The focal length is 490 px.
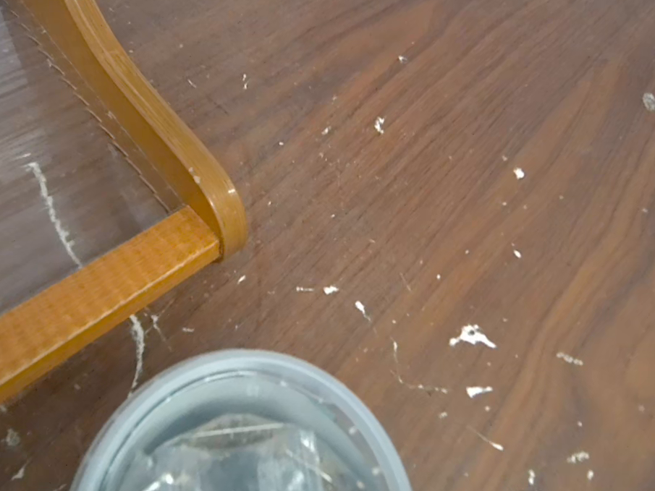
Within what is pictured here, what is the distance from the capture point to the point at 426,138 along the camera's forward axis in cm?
24.8

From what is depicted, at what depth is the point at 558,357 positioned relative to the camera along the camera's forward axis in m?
0.204

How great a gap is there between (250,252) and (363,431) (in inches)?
4.10

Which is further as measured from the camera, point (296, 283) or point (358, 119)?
point (358, 119)

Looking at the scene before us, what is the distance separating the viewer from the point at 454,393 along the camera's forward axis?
185 millimetres

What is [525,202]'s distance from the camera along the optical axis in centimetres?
24.2

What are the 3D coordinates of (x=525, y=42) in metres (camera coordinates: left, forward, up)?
(-0.118, 0.310, 0.115)

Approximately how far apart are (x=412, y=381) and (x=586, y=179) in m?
0.147

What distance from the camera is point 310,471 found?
9.8 cm

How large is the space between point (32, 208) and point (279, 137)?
10.9 cm

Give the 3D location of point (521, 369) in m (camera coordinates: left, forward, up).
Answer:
(-0.073, 0.197, -0.045)

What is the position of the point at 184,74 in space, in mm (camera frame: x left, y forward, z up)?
(71, 231, 78)

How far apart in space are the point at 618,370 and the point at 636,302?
1.40 inches

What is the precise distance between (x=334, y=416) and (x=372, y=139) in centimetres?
16.1

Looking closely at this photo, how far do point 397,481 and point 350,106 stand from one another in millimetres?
183

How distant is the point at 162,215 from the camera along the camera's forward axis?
0.189 m

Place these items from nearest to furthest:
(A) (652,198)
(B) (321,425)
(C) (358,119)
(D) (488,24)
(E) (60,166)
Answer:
(B) (321,425) < (E) (60,166) < (C) (358,119) < (A) (652,198) < (D) (488,24)

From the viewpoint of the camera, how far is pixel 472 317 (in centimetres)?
20.3

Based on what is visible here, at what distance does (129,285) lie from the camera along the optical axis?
5.78 inches

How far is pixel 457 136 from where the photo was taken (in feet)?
0.833

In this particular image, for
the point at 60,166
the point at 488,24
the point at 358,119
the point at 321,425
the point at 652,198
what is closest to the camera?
the point at 321,425

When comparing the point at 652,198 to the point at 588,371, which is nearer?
the point at 588,371

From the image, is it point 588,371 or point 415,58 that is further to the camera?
point 415,58
